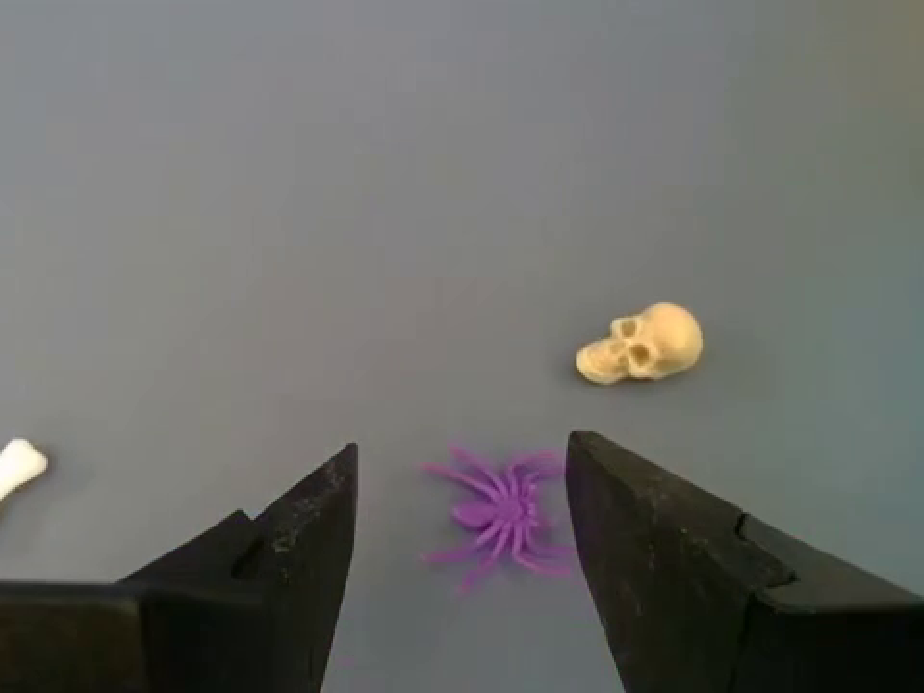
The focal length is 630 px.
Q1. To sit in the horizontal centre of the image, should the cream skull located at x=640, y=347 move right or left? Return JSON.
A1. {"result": "left"}

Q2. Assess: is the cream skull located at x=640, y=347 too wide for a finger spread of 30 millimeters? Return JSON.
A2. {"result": false}

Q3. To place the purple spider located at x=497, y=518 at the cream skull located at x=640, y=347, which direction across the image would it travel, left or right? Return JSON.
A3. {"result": "right"}

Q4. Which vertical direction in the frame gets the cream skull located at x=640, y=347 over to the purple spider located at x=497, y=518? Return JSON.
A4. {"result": "down"}

